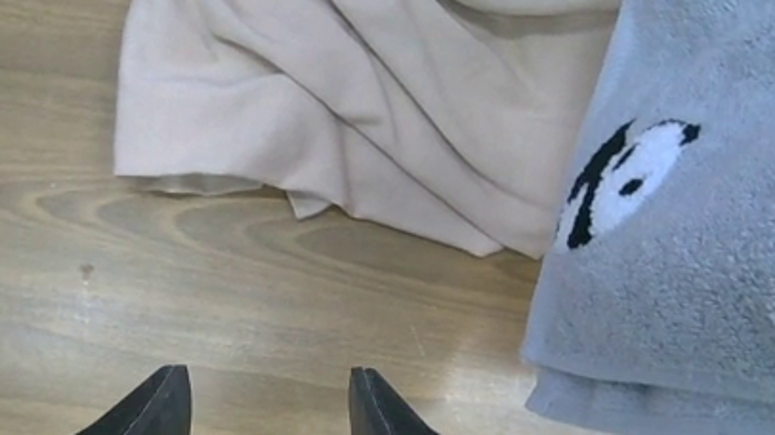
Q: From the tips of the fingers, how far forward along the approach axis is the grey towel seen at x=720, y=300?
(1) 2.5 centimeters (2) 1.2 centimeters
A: (2) 1.2 centimeters
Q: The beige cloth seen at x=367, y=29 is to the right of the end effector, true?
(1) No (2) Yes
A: (2) Yes
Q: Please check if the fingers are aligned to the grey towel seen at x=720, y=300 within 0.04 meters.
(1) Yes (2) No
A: (2) No
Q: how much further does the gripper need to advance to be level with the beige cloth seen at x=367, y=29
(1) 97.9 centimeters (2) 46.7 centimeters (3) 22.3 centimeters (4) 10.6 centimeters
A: (3) 22.3 centimeters
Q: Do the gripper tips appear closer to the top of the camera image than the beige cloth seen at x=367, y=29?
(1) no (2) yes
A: (1) no
